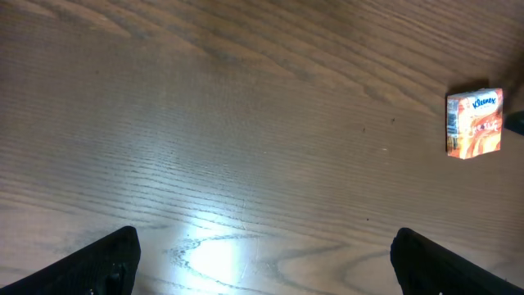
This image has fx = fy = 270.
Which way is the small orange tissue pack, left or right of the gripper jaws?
right
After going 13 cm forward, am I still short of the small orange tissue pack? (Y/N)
Y
